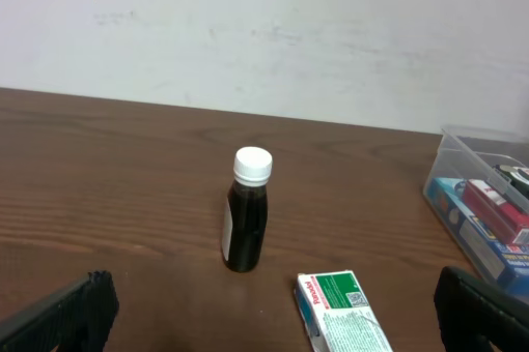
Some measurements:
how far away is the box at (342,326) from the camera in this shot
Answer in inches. 9.5 in
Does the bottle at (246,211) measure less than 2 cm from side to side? no
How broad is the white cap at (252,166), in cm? 2.8 cm
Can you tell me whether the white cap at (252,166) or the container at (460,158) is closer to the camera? the white cap
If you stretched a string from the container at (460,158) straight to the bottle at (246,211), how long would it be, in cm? 28.0 cm
